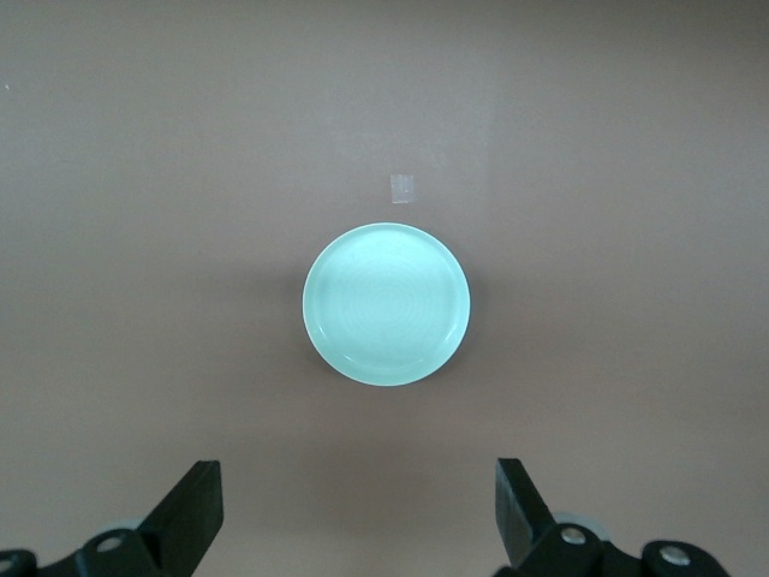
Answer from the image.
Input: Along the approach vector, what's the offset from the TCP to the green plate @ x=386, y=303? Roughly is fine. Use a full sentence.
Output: Along the gripper's pointing direction, the green plate @ x=386, y=303 lies ahead of the fingertips by 14 in.
